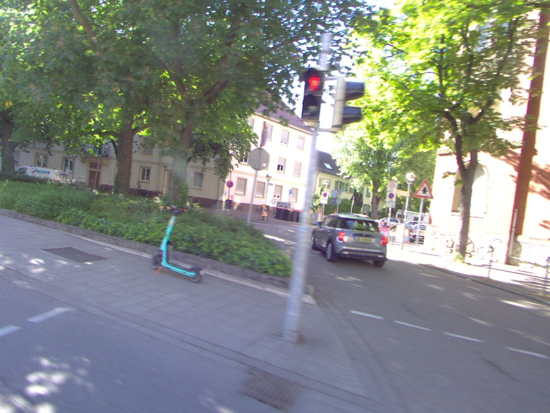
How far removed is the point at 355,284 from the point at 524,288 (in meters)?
5.62

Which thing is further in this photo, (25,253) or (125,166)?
(125,166)

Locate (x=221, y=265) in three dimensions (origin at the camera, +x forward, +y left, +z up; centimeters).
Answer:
(652, 103, -110)

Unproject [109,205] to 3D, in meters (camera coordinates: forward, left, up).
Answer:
(11.27, 5.61, 0.04)

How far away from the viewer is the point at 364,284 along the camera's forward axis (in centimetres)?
766

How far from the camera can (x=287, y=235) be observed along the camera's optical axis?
1725 cm

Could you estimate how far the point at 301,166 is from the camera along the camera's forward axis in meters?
41.1

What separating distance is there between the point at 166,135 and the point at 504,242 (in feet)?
49.5

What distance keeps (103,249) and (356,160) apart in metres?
37.1

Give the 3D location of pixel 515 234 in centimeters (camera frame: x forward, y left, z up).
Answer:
(1531, -1053, -119)

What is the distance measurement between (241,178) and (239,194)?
1633mm

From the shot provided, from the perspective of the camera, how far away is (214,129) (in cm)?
958

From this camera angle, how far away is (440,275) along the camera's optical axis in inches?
411

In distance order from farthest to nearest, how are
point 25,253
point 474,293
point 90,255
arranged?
point 474,293 → point 90,255 → point 25,253

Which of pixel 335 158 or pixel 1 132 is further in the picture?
pixel 335 158

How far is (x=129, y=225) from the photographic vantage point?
26.8 feet

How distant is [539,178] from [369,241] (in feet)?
32.7

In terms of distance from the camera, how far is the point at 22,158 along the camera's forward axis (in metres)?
37.2

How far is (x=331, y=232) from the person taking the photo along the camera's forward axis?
34.0ft

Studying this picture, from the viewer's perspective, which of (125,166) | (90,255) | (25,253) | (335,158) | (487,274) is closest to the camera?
(25,253)

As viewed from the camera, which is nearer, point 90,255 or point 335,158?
point 90,255

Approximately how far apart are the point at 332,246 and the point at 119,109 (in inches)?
278

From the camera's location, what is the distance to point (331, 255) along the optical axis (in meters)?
10.2
